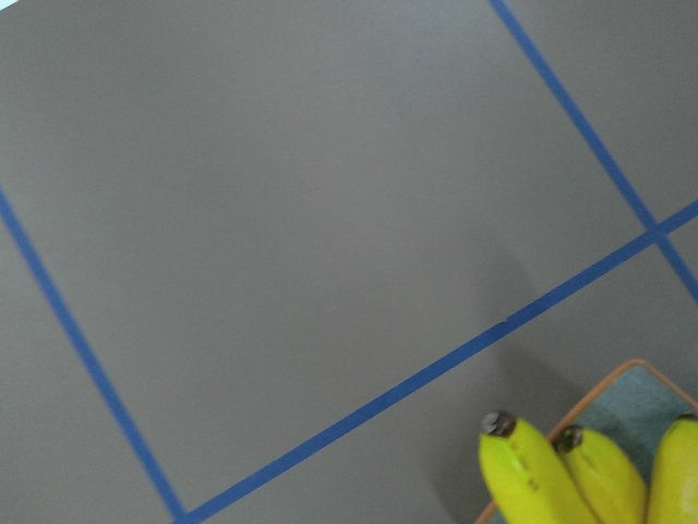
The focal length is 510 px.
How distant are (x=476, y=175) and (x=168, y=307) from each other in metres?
0.262

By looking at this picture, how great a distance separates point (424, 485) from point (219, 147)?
1.003 ft

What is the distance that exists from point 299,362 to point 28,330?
21.6 centimetres

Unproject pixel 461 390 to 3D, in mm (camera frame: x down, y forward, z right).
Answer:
(96, 385, 86)

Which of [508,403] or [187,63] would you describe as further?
[187,63]

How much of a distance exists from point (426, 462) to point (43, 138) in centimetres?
39.8

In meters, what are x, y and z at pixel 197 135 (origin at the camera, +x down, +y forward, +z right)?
(-0.103, 0.406, -0.121)

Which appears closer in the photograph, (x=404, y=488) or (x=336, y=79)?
(x=404, y=488)

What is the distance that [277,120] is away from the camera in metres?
0.405

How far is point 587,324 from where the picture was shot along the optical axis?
38.6 cm

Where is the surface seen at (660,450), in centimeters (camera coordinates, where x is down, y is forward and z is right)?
(11.6, 31.5, 19.5)

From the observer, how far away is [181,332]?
0.395m

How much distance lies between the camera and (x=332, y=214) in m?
0.398

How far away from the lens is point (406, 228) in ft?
1.298

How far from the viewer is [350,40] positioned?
0.408 metres

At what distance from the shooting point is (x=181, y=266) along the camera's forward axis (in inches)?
15.68

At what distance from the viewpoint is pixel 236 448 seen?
387 mm

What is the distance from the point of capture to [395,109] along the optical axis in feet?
1.322

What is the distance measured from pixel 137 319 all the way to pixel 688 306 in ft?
1.394

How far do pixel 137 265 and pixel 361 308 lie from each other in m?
0.179
